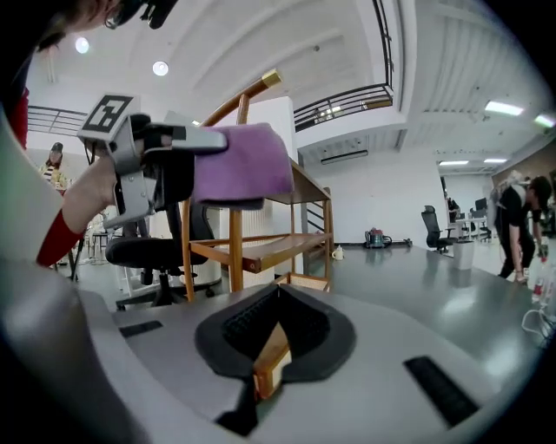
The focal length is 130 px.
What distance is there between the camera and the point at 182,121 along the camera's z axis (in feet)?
11.936

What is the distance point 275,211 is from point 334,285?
0.791 m

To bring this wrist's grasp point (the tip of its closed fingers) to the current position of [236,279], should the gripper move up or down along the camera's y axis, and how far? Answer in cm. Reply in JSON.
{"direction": "down", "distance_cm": 3.3}

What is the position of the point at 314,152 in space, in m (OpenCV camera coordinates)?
(0.895, -1.740, 3.036)

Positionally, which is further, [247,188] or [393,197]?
[393,197]

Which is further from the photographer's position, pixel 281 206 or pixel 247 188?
pixel 281 206

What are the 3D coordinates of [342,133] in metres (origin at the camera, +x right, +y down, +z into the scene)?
(1.196, -1.650, 2.078)

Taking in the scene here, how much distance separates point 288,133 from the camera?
109.8 centimetres

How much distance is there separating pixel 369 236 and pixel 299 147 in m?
2.473

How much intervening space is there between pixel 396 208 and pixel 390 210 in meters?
0.156

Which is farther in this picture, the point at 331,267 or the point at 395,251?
the point at 395,251

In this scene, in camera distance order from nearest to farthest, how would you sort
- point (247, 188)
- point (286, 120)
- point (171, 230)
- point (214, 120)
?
1. point (247, 188)
2. point (214, 120)
3. point (171, 230)
4. point (286, 120)

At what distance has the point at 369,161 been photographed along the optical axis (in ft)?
9.194

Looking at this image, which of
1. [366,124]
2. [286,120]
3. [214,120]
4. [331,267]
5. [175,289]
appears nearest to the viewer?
[214,120]

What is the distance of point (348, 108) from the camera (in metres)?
2.103

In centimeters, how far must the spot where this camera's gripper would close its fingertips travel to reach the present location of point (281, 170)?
14.6

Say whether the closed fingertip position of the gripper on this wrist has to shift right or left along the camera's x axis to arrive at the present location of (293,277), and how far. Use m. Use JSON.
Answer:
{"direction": "right", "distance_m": 0.096}

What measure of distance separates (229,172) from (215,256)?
158 millimetres

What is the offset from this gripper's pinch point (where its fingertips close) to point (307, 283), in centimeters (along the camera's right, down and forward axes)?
(17.6, 32.8, 64.4)

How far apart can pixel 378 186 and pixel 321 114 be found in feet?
7.210

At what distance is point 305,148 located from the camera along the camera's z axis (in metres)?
2.609

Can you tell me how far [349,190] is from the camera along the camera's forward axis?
3.095 metres

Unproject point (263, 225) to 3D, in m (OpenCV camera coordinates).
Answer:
(-0.083, 0.026, 0.690)

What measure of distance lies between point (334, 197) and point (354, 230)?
1.000 metres

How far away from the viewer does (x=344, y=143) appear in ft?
8.543

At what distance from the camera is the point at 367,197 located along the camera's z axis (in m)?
2.848

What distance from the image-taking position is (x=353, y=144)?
2599 mm
